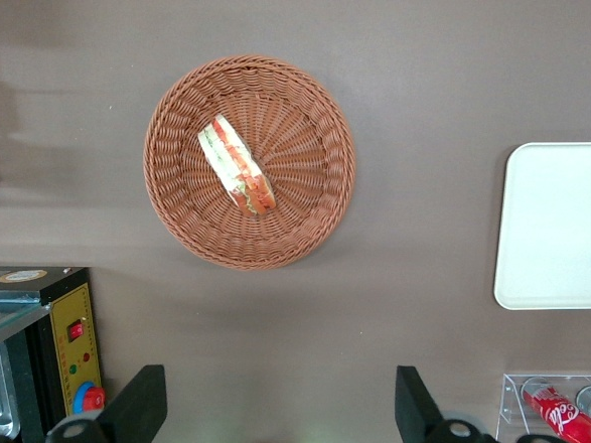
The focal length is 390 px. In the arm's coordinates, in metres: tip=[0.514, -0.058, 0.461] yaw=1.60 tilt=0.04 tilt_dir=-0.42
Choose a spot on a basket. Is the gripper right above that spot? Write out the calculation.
Basket: pixel (310, 216)
Going straight down, the gripper lands at: (307, 223)
Error right in the image ~ 0.003 m
Error up in the image ~ 0.010 m
Image right, in the arm's axes = (cos(yaw), sin(yaw)) = (cos(1.60), sin(1.60)) = (-0.029, 1.000)
Image up, in the arm's axes = (-sin(yaw), cos(yaw)) = (-1.000, -0.029)
Move = error right * image right + error up * image up = 0.003 * (-0.029, 1.000) + 0.010 * (-1.000, -0.029) = (-0.010, 0.003) m
Target = tip + move = (0.514, -0.058) + (-0.010, 0.003) = (0.504, -0.055) m
Length of the move = sqrt((-0.010)**2 + 0.003**2) = 0.010 m
Lined up (within 0.02 m)? 0.010 < 0.02, so yes
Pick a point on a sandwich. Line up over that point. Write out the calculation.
Sandwich: pixel (236, 163)
Going straight down, the gripper lands at: (307, 223)
Error right in the image ~ -0.086 m
Error up in the image ~ 0.090 m
Image right, in the arm's axes = (cos(yaw), sin(yaw)) = (cos(1.60), sin(1.60)) = (-0.029, 1.000)
Image up, in the arm's axes = (-sin(yaw), cos(yaw)) = (-1.000, -0.029)
Move = error right * image right + error up * image up = -0.086 * (-0.029, 1.000) + 0.090 * (-1.000, -0.029) = (-0.088, -0.089) m
Target = tip + move = (0.514, -0.058) + (-0.088, -0.089) = (0.426, -0.147) m
Length of the move = sqrt((-0.088)**2 + (-0.089)**2) = 0.125 m
Lined up to begin with (within 0.02 m)? 0.125 >= 0.02, so no
